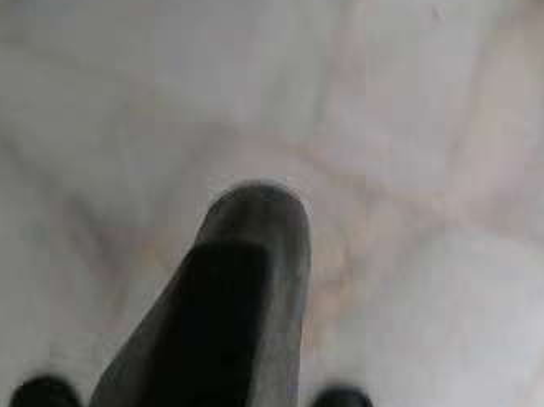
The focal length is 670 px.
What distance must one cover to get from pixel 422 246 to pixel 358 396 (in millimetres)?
156

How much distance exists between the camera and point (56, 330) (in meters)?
0.679

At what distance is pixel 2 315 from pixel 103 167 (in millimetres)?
172

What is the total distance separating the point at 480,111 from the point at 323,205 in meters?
0.184

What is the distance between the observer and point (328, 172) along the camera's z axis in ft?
2.171

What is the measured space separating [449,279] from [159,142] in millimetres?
320

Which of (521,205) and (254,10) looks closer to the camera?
(521,205)

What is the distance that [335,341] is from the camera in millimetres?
641

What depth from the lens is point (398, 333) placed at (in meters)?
0.633

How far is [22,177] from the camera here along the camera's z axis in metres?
0.709

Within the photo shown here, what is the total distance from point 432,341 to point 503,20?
33.3cm

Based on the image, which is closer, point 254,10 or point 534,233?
point 534,233

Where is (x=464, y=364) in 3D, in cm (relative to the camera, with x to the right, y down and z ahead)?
(18.4, 15.5, 62.1)

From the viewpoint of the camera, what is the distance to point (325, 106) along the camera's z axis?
67.1 cm

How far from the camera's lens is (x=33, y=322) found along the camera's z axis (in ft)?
2.246

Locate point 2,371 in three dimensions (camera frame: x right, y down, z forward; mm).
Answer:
(-256, 162, 684)

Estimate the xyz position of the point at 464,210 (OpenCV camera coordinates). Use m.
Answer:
(0.189, 0.007, 0.637)

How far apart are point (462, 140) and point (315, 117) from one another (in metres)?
0.149

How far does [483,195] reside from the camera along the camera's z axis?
0.636 m

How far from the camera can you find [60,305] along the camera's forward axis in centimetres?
68.2
